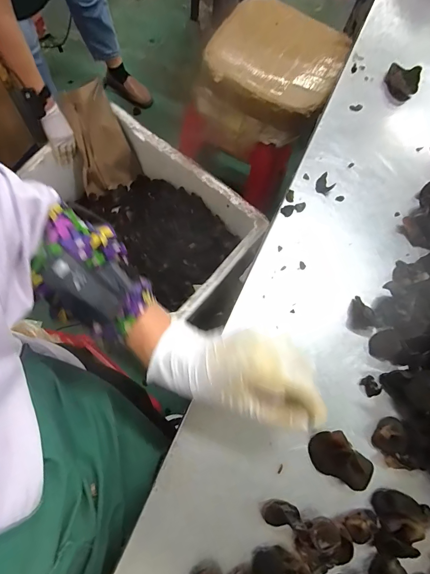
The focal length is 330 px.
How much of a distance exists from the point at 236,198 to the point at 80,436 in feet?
2.61

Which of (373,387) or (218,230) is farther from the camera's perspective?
(218,230)

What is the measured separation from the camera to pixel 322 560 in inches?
12.50

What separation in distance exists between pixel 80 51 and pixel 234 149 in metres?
1.08

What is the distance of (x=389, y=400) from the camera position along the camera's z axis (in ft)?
1.27

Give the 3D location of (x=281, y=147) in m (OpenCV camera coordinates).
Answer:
(0.173, -0.369, 0.907)

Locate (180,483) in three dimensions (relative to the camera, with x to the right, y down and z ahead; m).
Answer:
(-0.035, 0.199, 0.332)

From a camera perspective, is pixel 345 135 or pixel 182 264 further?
pixel 182 264

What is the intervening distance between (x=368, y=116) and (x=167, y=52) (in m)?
1.63

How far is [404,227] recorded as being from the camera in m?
0.46

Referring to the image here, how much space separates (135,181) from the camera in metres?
1.24

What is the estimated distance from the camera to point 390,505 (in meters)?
0.34

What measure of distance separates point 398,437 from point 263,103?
2.402ft

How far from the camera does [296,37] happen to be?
86.2 cm

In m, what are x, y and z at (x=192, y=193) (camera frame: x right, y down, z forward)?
(-0.077, -0.302, 1.090)

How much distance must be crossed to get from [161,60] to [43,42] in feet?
1.86

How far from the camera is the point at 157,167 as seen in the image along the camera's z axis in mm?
1121

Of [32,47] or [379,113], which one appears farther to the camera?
[32,47]

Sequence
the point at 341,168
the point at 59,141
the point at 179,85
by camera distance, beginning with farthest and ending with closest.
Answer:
the point at 179,85, the point at 59,141, the point at 341,168

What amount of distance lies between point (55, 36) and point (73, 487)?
1968mm

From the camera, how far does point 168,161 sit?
1.07 metres

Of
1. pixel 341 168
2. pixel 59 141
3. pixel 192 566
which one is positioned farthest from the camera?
pixel 59 141

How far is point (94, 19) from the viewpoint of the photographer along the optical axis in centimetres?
120.3
